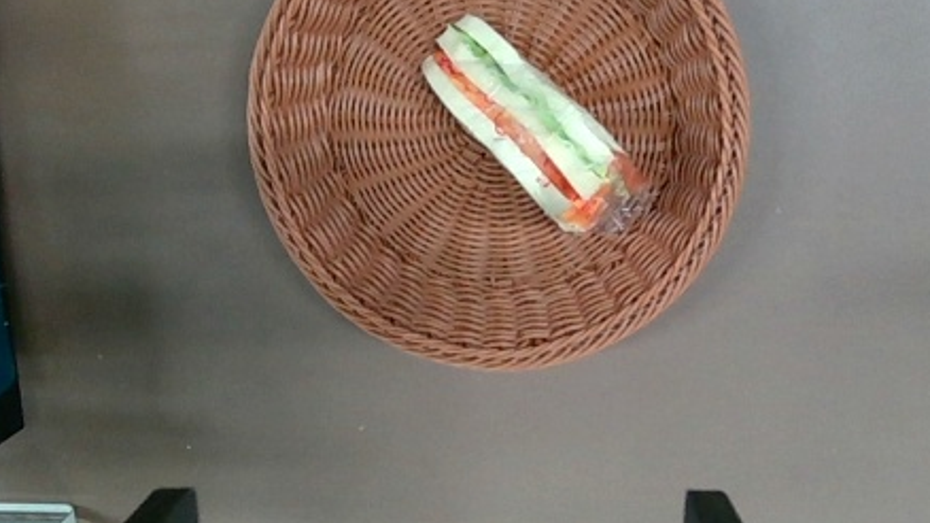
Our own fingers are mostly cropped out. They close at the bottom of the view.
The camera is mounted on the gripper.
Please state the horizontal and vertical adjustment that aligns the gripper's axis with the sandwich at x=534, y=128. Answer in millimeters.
Right 27 mm, up 64 mm.
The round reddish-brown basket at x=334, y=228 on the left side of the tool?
Yep.
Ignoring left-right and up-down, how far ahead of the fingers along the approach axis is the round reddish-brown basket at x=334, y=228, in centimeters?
37.3 cm.
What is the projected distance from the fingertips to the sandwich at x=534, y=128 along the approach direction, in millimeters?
282 mm.
